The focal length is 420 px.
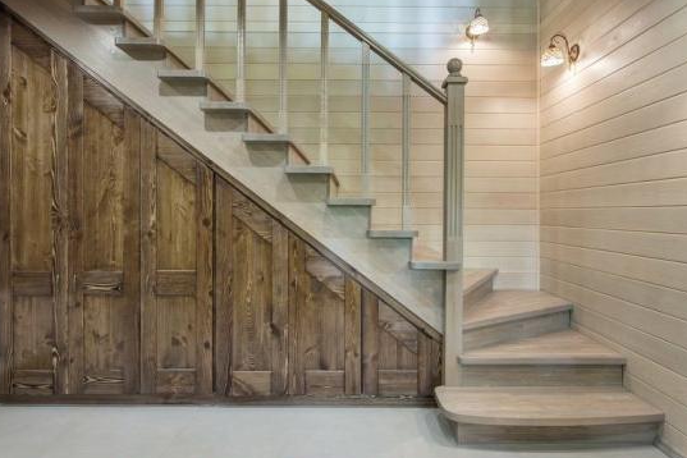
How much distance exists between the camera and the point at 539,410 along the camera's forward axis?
7.05 ft

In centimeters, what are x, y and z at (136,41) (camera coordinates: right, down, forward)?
(-124, -112, 248)

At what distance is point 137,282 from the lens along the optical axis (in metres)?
2.58

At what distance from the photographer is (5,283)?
102 inches

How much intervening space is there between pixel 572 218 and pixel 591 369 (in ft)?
3.43

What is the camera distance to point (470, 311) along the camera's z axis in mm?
2774

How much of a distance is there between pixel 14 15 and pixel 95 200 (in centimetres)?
122

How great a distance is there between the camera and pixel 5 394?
2625 mm

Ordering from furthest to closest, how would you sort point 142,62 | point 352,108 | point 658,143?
point 352,108, point 142,62, point 658,143

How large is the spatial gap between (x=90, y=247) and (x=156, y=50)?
128cm

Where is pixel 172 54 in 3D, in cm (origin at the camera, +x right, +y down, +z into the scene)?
(-107, -109, 259)

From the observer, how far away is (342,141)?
11.2 feet

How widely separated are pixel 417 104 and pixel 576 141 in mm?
1234

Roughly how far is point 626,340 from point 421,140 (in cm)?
200

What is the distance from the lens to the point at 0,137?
2.58 meters

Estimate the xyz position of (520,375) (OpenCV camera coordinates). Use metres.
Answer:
(1.03, 0.85, 2.42)

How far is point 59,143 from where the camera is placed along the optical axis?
8.44 ft

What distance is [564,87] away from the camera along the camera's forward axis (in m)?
3.00

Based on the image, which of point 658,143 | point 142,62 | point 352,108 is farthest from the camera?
point 352,108

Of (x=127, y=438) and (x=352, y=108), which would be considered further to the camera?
(x=352, y=108)

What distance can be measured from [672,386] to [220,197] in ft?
8.59

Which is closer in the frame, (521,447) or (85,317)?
(521,447)
